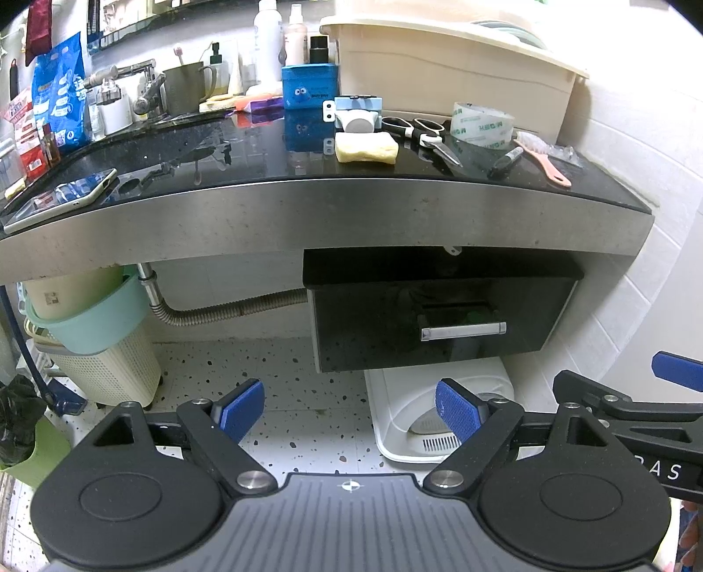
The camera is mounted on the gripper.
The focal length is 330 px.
**Question:** Can you tell how far pixel (162, 374) is from the camera, in cm? No need to be exact. Don't use digits.
**Answer:** Ninety-six centimetres.

**Question:** Can you tell how far the speckled floor near (272, 373) is from the camera, in cm? No need to be exact. Don't use digits.
**Answer:** Ninety-nine centimetres.

**Question:** Can you tell how far pixel (548, 218) is from the camera, in cm? No need to be exact. Don't use digits.
**Answer:** Twenty-nine centimetres.

**Question:** Can you tell how far pixel (275, 224) is from the camera, in cm? No need to be exact. Don't use digits.
**Answer:** Twenty-seven centimetres.

**Question:** Can you tell how far pixel (350, 429) is from the camera, in cm? No need to be exact. Don't use digits.
**Answer:** Eighty-six centimetres.

**Question:** Can you tell how far pixel (110, 286) is from the camera, in cm? No need to be exact. Don't use digits.
**Answer:** Fifty-three centimetres.

